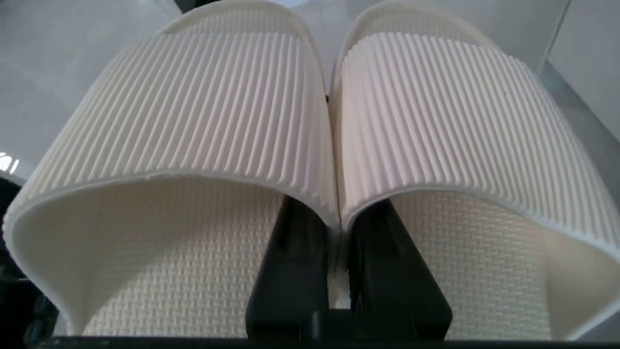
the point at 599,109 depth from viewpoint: 17.1in
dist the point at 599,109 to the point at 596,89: 1.2in
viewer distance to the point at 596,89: 16.7in
